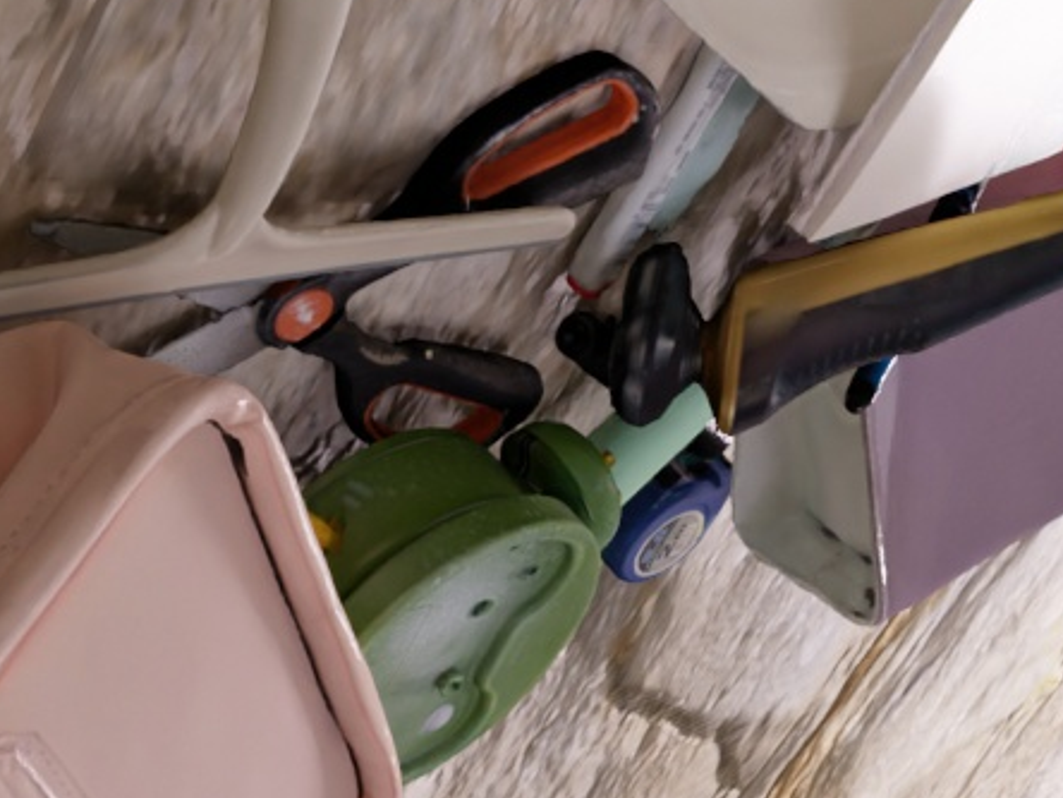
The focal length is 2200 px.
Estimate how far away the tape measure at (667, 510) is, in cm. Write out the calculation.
Edges: (610, 572), (730, 462)
Real size parallel to the image plane ≈ 6.3 cm
Size in pixels = √((730 − 610)² + (572 − 462)²) = 163 px
Distance from the camera = focal length × real size / size in pixels = 2200 × 6.3 / 163 = 85.0 cm
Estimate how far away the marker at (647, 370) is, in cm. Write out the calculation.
Edges: (558, 350), (705, 350)
Real size parallel to the image plane ≈ 5.3 cm
Size in pixels = 705 − 558 = 147 px
Distance from the camera = focal length × real size / size in pixels = 2200 × 5.3 / 147 = 79.3 cm
